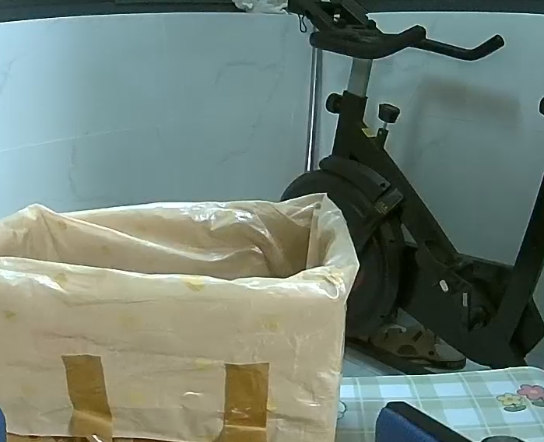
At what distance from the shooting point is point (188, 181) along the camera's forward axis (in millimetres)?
1623

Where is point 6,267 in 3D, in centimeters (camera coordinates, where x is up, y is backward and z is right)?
(-3.0, -36.0, -17.7)

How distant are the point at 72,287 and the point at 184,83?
1289 millimetres

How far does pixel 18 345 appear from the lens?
0.367 meters

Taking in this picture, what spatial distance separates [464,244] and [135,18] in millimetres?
1087

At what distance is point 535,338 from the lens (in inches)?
48.99

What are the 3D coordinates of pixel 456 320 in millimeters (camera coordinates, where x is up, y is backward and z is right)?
(-228, -1314, 441)

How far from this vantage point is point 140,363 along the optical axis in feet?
1.197

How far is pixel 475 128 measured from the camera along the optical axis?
1.501 m

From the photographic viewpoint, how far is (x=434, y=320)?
4.578 ft

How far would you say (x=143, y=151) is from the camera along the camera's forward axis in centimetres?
150.8

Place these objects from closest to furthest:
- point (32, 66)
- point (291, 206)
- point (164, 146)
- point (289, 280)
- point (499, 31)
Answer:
point (289, 280) → point (291, 206) → point (32, 66) → point (499, 31) → point (164, 146)

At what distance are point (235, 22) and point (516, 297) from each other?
1.080 m

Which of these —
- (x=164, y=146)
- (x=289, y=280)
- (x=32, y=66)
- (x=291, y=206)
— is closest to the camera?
(x=289, y=280)

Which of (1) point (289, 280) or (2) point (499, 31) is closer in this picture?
(1) point (289, 280)

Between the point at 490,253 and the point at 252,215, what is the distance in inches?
46.08

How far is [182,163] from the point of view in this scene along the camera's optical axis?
62.87 inches

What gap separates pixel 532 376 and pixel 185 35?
1.264m

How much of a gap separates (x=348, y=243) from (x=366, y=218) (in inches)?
42.14

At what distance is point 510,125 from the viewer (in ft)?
4.639

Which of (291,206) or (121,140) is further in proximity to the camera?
(121,140)

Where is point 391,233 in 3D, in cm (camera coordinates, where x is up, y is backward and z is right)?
(-3.0, -145.3, 30.2)

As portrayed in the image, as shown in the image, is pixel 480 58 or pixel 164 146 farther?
pixel 164 146
